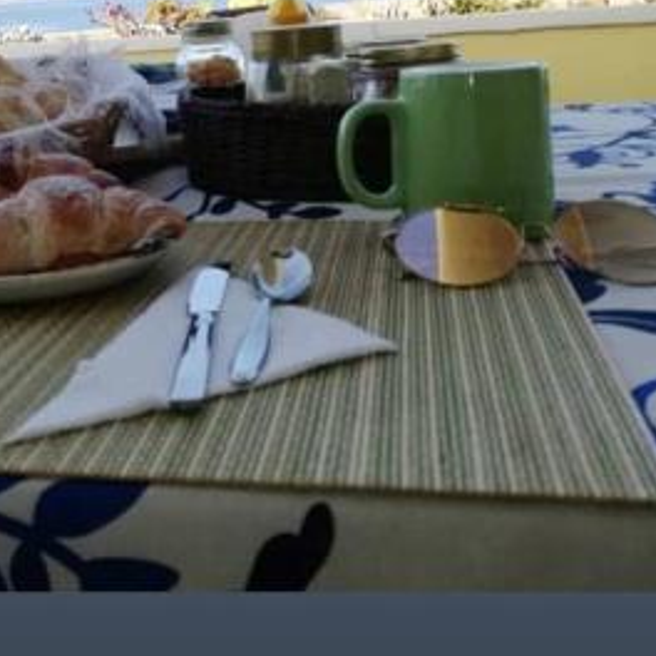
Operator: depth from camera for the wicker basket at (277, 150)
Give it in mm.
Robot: 1096
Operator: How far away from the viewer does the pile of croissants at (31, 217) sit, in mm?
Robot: 815
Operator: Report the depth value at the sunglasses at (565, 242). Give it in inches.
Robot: 32.9
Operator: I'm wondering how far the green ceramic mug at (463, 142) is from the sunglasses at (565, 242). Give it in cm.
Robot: 7.8
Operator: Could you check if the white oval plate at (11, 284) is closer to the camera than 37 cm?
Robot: no
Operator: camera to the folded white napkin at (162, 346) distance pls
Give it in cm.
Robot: 71.8
